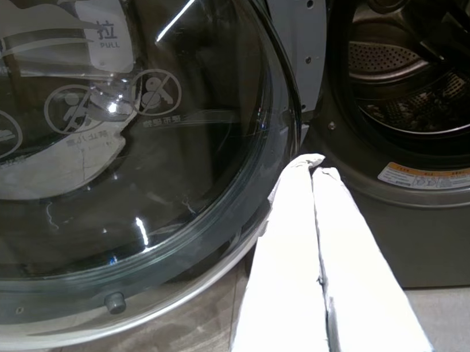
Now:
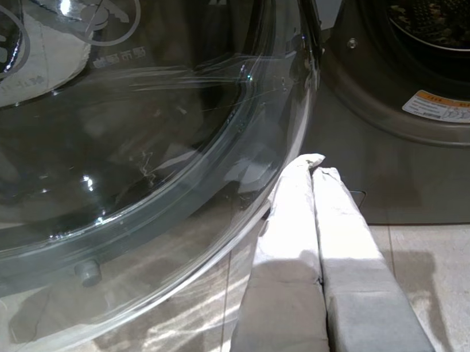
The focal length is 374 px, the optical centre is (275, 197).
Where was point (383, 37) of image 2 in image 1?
[356, 121]
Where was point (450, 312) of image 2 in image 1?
out of view
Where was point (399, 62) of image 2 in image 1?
[371, 140]
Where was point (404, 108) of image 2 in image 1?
[380, 177]
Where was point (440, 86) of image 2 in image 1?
[406, 159]
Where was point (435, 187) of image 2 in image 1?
[416, 249]
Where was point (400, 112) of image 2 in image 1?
[377, 181]
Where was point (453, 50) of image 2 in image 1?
[415, 133]
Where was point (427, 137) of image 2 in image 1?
[401, 201]
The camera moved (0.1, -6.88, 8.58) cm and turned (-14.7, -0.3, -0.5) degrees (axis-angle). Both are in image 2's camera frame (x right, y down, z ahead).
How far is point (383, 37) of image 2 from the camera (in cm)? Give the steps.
Same point in image 1: (356, 121)
Lens distortion: small
Without the rotation = (356, 121) rotated by (14.7, 0.3, 0.5) degrees = (367, 14)
Parallax in y = 14 - 37 = -23 px
Pixels from centre = 14 - 197 = -183 px
Depth = (focal length * move down - pixels from centre * move ahead) / parallax = (374 * (-6.88) - (-183) * 8.58) / (-23) = (-2573.12 - (-1570.14)) / (-23) = -1002.98 / (-23) = 43.6 cm
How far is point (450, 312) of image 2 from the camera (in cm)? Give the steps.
Same point in image 1: out of view, so can't triangulate
Depth ≈ 71.7 cm
